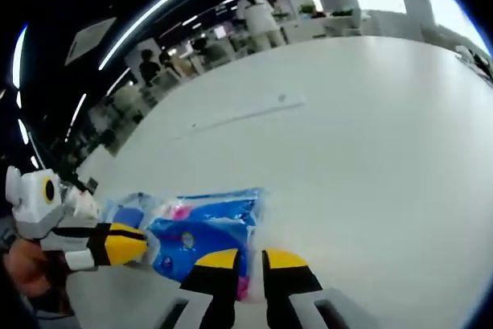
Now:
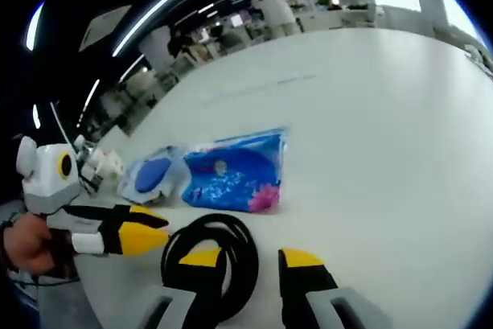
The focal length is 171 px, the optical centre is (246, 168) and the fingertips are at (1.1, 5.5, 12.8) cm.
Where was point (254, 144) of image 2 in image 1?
[220, 220]
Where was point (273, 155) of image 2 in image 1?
[239, 237]
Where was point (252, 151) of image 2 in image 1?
[218, 229]
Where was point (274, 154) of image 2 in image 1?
[241, 235]
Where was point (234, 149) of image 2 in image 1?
[200, 222]
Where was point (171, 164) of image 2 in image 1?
[142, 219]
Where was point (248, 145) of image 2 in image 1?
[214, 220]
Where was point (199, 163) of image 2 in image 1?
[165, 233]
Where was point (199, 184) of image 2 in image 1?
[168, 255]
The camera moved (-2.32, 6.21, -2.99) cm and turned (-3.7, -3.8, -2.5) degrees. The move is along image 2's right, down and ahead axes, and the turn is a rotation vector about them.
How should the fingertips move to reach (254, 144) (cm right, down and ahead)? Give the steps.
Match in image 1: (220, 220)
Lens distortion: small
Corrected for the turn = (220, 220) rotated by (3.7, 3.8, 2.5) degrees = (230, 207)
Shift in y = 207 - 144 = 63 px
Pixels from centre = 207 - 168 = 39 px
Depth = (focal length × move down - pixels from centre × move ahead) / shift = (171 × 6.21 - 39 × (-2.99)) / 63 = (1061.91 - (-116.61)) / 63 = 1178.52 / 63 = 18.7 cm
Right of the camera = (x - centre x) × depth / focal length = (254 - 246) × 18.7 / 171 = 0.9 cm
Down from the camera = (y - centre y) × depth / focal length = (144 - 168) × 18.7 / 171 = -2.6 cm
Offset = (right, down, depth) - fingertips = (0.9, -2.6, 18.7) - (1.1, 5.5, 12.8) = (-0.2, -8.1, 5.9) cm
Between the fingers? no
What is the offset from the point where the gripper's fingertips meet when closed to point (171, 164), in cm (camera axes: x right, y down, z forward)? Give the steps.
Match in image 1: (142, 219)
Lens distortion: too large to triangulate
Estimated depth ≈ 26.6 cm
Right of the camera ≈ -12.6 cm
Down from the camera ≈ -0.6 cm
Offset = (right, down, depth) - fingertips = (-12.6, -0.6, 26.6) - (1.1, 5.5, 12.8) = (-13.7, -6.1, 13.8) cm
Between the fingers? no
